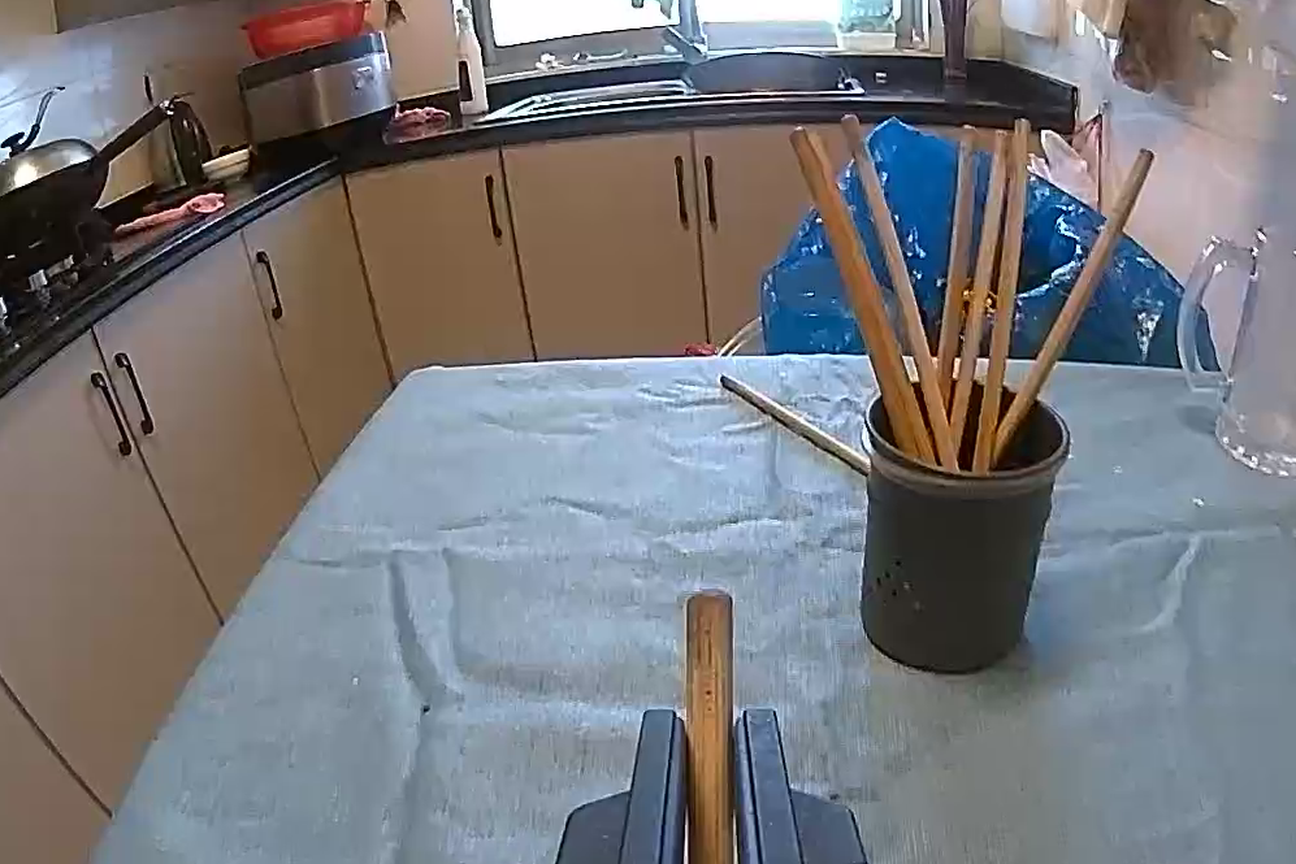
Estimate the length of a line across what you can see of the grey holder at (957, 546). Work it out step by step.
Actual size ≈ 7.2 cm
Edge pixels: (864, 536), (1043, 540)
Size in pixels = √((1043 - 864)² + (540 - 536)²) = 179 px
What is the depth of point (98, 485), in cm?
84.4
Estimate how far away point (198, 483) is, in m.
1.066
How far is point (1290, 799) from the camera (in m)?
0.253
